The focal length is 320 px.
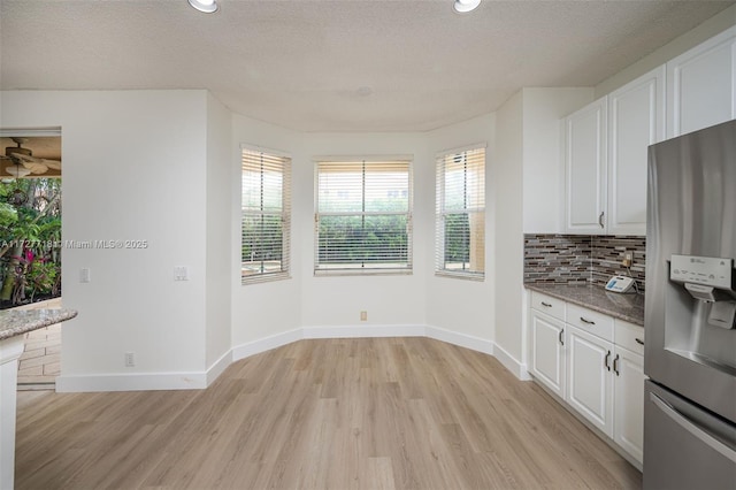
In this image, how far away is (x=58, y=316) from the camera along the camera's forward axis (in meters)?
1.42

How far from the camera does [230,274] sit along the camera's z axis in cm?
341

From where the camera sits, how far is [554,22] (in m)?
2.01

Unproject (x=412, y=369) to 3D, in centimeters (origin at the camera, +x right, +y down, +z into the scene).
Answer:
(44, 124, 319)

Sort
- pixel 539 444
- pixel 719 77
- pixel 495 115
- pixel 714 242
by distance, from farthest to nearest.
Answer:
pixel 495 115 → pixel 539 444 → pixel 719 77 → pixel 714 242

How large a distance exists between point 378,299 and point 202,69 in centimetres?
304

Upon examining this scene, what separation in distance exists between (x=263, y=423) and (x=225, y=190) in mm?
2218

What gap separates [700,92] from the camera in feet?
5.62

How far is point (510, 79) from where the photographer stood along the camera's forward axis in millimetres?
2768

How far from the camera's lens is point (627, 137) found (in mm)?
2191

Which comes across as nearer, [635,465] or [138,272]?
[635,465]

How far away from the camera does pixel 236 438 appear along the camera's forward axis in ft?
7.06

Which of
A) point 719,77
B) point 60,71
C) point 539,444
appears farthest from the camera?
point 60,71

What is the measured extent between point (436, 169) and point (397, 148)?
57 centimetres

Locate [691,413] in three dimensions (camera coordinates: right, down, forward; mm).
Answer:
(1321, 688, 1312)

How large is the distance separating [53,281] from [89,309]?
21.2 inches

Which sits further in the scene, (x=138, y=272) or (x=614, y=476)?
(x=138, y=272)

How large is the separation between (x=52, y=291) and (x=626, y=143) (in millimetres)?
4938

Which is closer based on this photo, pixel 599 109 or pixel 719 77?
pixel 719 77

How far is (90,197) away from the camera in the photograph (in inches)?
112

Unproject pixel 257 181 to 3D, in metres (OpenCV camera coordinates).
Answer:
(-1.28, -0.74, 3.71)

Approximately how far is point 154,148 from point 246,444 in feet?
8.37

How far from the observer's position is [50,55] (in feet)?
7.69
